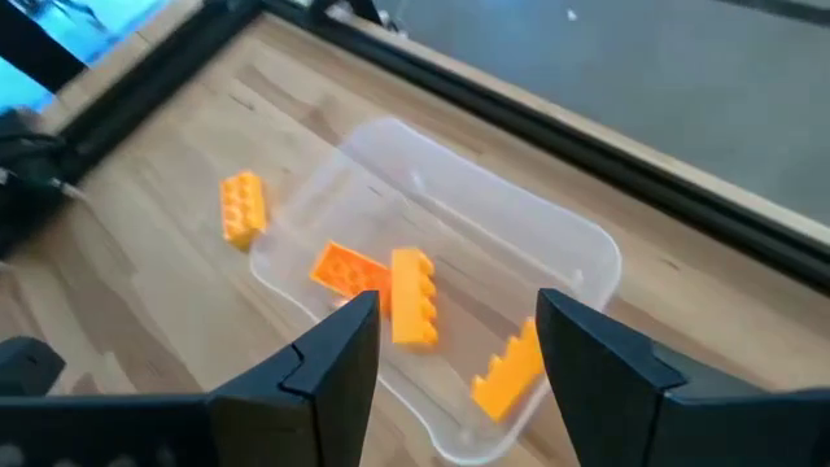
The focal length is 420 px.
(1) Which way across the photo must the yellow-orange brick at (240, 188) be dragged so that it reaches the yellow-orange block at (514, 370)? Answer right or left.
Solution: Right
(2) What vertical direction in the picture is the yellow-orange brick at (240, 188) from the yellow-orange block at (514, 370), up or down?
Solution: Up
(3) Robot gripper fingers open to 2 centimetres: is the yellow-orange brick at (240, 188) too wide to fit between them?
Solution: Yes
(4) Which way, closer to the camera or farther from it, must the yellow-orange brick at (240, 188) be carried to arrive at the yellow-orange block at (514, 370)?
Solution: Closer
